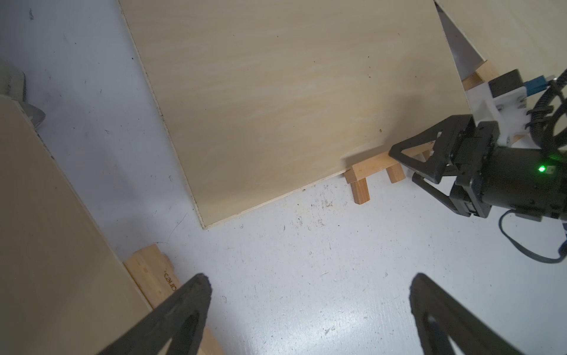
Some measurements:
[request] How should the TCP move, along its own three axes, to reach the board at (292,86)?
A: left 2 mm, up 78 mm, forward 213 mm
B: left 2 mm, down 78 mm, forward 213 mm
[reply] A: left 2 mm, up 78 mm, forward 213 mm
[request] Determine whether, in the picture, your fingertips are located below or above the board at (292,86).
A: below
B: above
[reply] A: below
